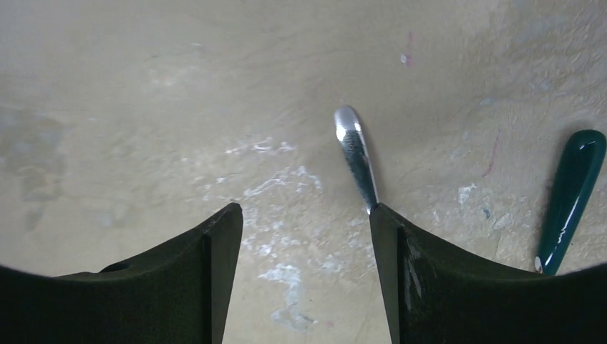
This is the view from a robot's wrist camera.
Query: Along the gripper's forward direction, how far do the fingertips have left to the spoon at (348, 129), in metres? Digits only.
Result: 0.056
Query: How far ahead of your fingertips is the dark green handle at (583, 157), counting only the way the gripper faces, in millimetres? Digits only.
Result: 25
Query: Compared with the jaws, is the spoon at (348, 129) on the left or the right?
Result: right
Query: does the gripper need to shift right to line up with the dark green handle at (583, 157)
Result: yes
